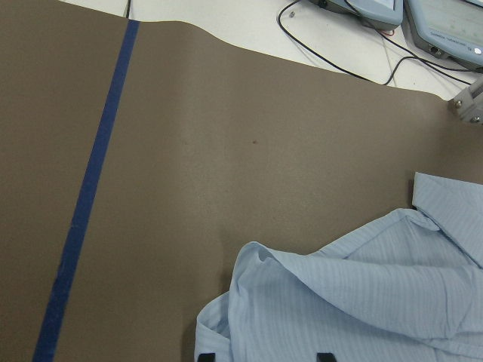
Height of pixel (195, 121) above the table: 0 cm
